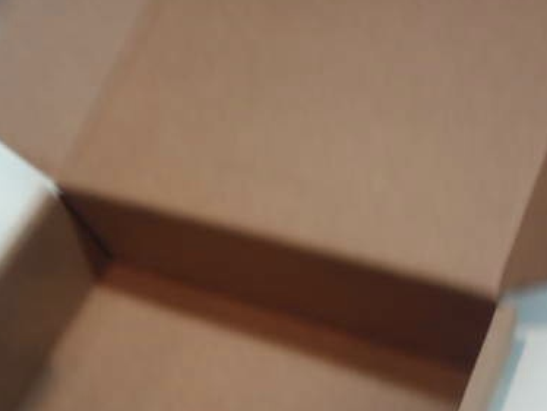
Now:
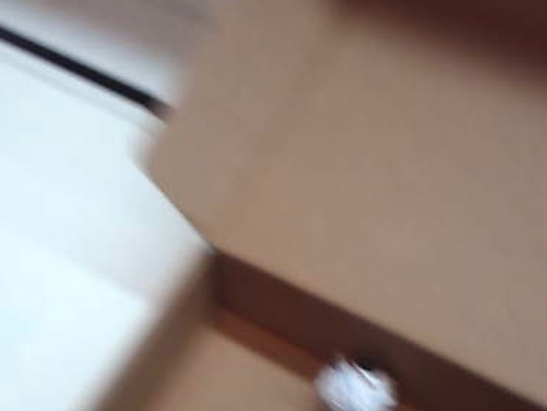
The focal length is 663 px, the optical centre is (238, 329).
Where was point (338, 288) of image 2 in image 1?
[200, 204]
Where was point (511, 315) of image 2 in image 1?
[398, 189]
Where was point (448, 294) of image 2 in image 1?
[323, 182]
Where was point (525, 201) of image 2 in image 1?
[403, 52]
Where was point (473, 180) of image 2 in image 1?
[340, 45]
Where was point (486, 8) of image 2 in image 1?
out of view
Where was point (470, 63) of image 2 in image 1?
out of view
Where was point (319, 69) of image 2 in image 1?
out of view
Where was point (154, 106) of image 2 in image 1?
hidden
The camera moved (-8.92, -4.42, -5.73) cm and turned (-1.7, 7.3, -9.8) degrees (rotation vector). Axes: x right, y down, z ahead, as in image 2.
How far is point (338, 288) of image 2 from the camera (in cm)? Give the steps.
Match in image 1: (200, 204)
Lens distortion: small
Corrected for the turn = (200, 204) rotated by (1.7, -7.3, 9.8) degrees = (138, 170)
Shift in x = 138 - 338 = -200 px
Pixels from centre = 138 - 238 = -100 px
Depth = (focal length · move right - pixels from centre · move ahead) / shift = (663 · (-8.92) - (-100) · (-5.73)) / (-200) = (-5913.96 - 573) / (-200) = -6486.96 / (-200) = 32.4 cm
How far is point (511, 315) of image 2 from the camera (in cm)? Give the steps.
Match in image 1: (398, 189)
Lens distortion: small
Corrected for the turn = (398, 189) rotated by (1.7, -7.3, 9.8) degrees = (334, 194)
Shift in x = 334 - 511 = -177 px
Pixels from centre = 334 - 238 = 96 px
Depth = (focal length · move right - pixels from centre · move ahead) / shift = (663 · (-8.92) - 96 · (-5.73)) / (-177) = (-5913.96 - (-550.08)) / (-177) = -5363.88 / (-177) = 30.3 cm
